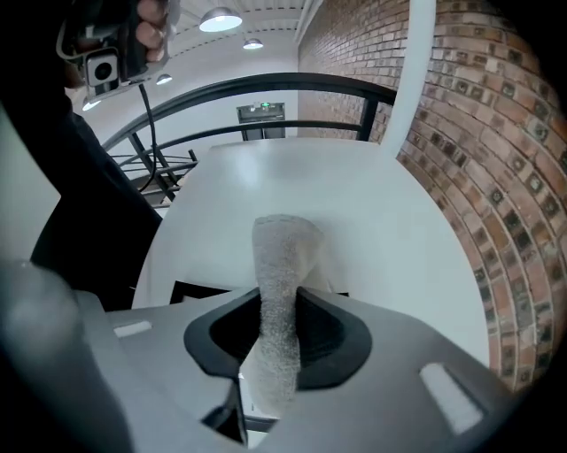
How distant is the cloth near 284,265 from pixel 291,332?
Roughly 52 mm in a straight line.

pixel 353,110 or the cloth near 284,265 nearer to camera
The cloth near 284,265 is nearer.

which of pixel 369,178 and pixel 221,225 does the camera see from farther away
Pixel 369,178 is the more distant one.

So how far away from us is pixel 291,332 in this picture?
Close to 84 mm.

how much further is pixel 181,272 than pixel 374,299 from the cam
by 24 mm

